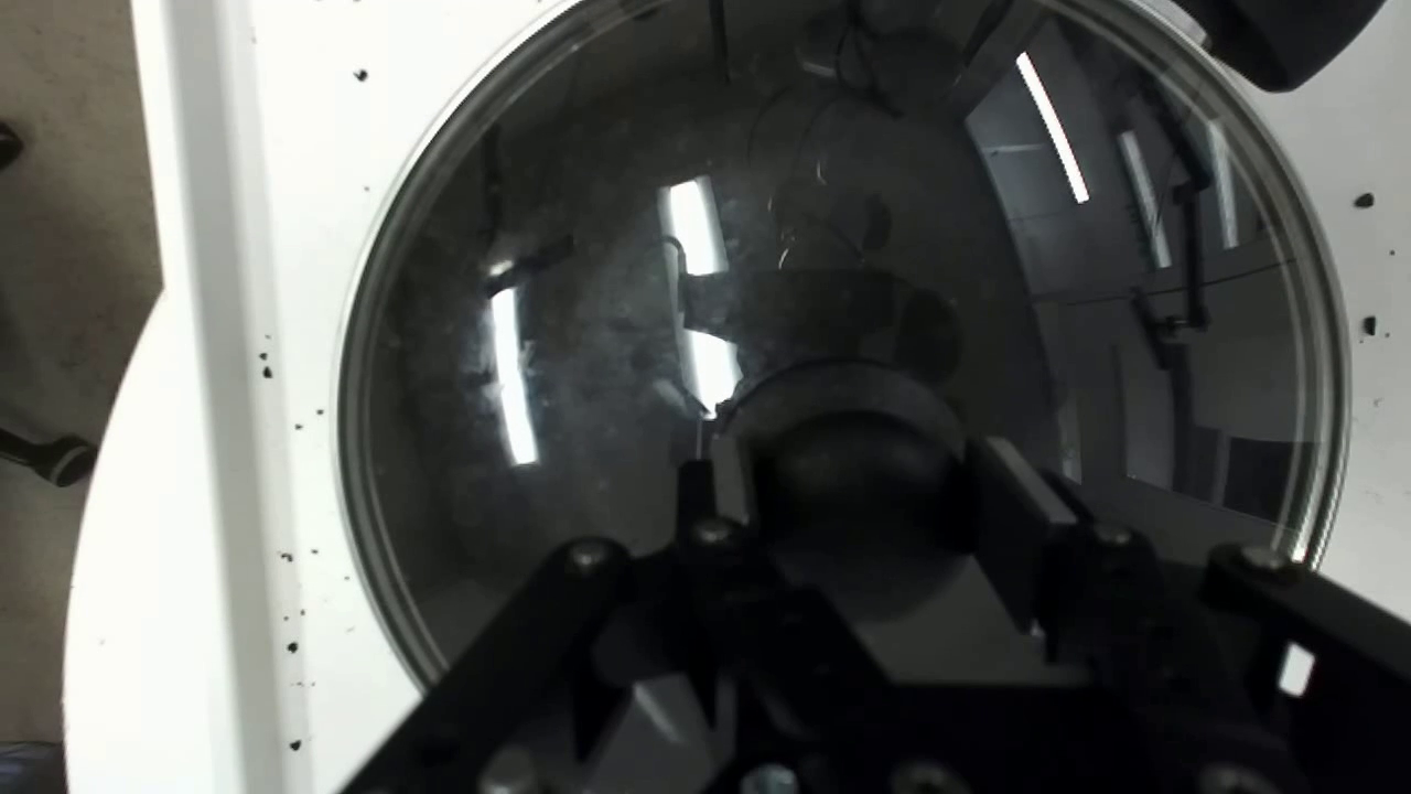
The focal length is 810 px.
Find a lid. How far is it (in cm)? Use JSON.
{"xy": [957, 194], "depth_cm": 19.7}
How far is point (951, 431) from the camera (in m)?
0.158
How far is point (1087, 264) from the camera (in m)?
0.200
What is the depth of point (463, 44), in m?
0.304
